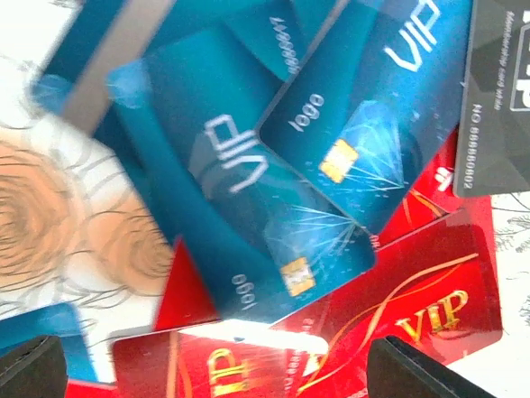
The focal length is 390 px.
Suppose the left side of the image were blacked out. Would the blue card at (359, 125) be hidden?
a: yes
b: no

b

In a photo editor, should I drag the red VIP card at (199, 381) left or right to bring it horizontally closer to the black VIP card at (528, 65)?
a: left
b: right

b

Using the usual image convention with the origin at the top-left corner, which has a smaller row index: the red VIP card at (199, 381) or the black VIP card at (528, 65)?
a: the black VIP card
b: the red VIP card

a

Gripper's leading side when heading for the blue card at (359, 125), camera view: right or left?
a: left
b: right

b

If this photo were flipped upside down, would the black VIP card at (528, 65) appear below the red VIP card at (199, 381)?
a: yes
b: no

a

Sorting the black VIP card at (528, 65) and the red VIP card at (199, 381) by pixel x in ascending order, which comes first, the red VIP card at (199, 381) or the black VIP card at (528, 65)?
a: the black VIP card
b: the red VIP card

b

